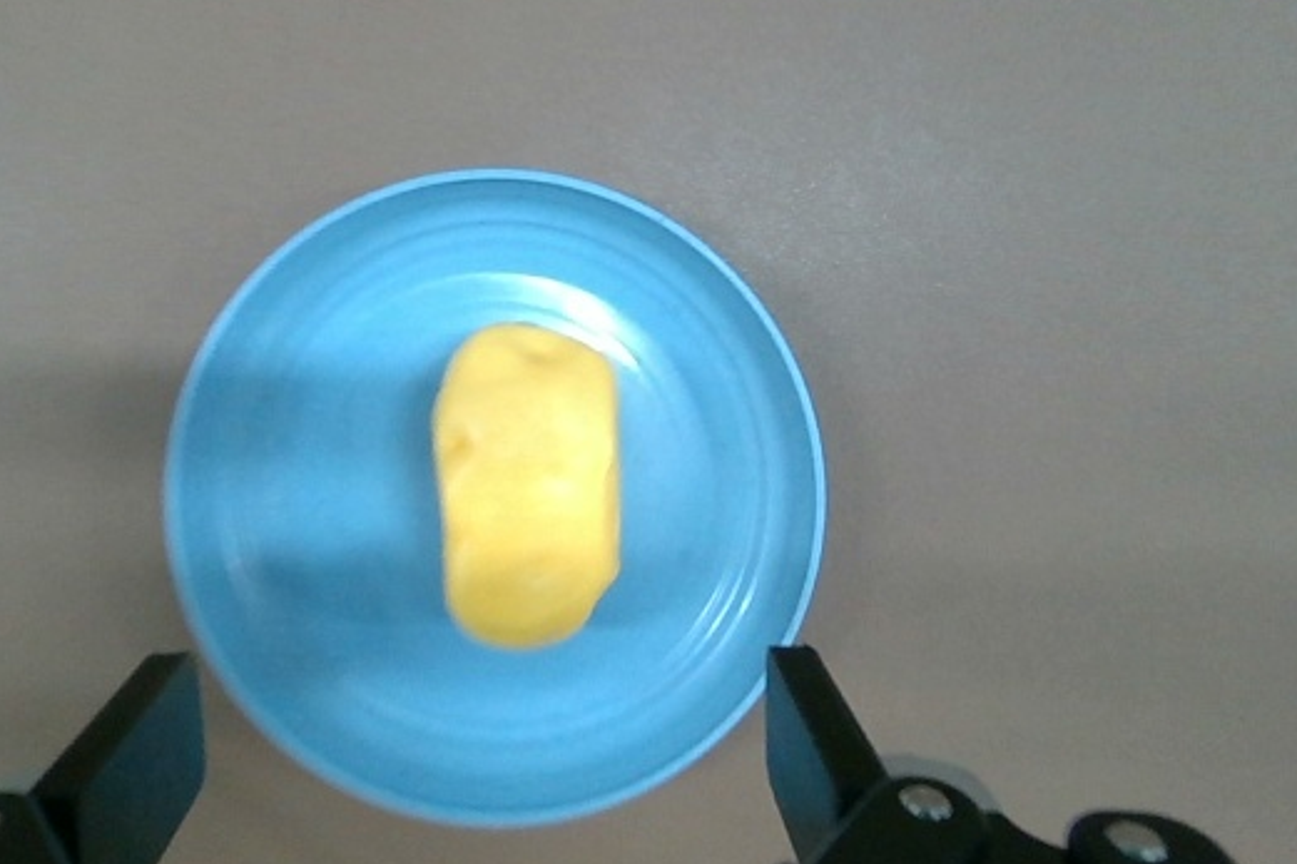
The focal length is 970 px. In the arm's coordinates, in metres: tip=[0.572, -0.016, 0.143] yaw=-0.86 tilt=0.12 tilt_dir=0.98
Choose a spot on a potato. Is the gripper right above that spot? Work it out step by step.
Potato: at (531, 516)
Spot straight below the gripper: (514, 554)
Gap right in the image ≈ 0.004 m
Gap up in the image ≈ 0.010 m
Image right, in the arm's axes = (cos(yaw), sin(yaw)) = (cos(-0.86), sin(-0.86)) = (0.652, -0.758)
Image up, in the arm's axes = (-sin(yaw), cos(yaw)) = (0.758, 0.652)
Move = gap right × image right + gap up × image up = 0.004 × (0.652, -0.758) + 0.010 × (0.758, 0.652) = (0.010, 0.003) m
Goal = tip + move = (0.572, -0.016) + (0.010, 0.003) = (0.582, -0.013) m
Distance to move = √(0.010² + 0.003²) = 0.010 m
Lined up (within 0.02 m)? 0.010 < 0.02, so yes
